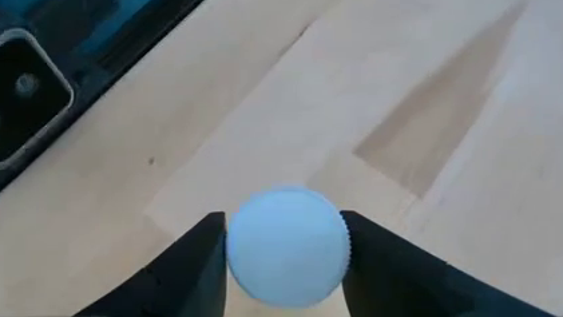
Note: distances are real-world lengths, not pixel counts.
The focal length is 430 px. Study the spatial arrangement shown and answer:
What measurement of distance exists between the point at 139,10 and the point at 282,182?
0.110 m

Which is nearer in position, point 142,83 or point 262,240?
point 262,240

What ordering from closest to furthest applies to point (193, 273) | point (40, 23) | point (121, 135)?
point (193, 273) < point (40, 23) < point (121, 135)

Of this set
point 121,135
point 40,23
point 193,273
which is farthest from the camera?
point 121,135

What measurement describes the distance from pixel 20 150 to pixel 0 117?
0.69 inches

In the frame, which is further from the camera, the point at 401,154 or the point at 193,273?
the point at 401,154

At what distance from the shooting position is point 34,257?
0.511 feet

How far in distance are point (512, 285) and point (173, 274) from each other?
12.8cm

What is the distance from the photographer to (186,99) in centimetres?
18.4

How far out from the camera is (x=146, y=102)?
18.4 centimetres

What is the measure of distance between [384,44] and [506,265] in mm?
101

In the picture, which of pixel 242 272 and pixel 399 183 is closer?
pixel 242 272

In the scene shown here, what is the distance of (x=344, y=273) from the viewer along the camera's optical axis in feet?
0.300

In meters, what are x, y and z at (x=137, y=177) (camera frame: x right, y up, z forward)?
(-0.058, -0.008, 0.169)

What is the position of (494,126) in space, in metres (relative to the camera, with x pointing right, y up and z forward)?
(0.084, 0.013, 0.178)

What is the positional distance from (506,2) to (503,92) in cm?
5.1

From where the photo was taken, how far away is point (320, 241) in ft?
0.295

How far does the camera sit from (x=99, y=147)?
175 mm

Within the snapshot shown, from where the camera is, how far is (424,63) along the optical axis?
192 mm

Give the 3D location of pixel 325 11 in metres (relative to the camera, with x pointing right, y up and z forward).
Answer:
(0.020, 0.069, 0.205)

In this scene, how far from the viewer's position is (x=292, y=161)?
0.172 m

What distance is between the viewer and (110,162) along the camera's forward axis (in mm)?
172

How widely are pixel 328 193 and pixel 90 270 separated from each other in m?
0.092
